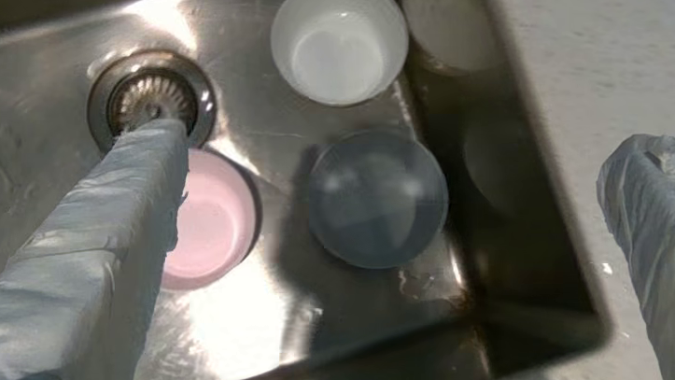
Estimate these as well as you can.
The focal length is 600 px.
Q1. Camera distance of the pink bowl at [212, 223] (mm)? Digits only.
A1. 577

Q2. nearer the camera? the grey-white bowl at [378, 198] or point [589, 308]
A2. point [589, 308]

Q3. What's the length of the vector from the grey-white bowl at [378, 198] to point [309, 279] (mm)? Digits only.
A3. 102

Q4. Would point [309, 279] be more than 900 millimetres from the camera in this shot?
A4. no

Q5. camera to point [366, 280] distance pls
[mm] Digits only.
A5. 575

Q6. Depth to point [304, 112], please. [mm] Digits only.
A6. 611

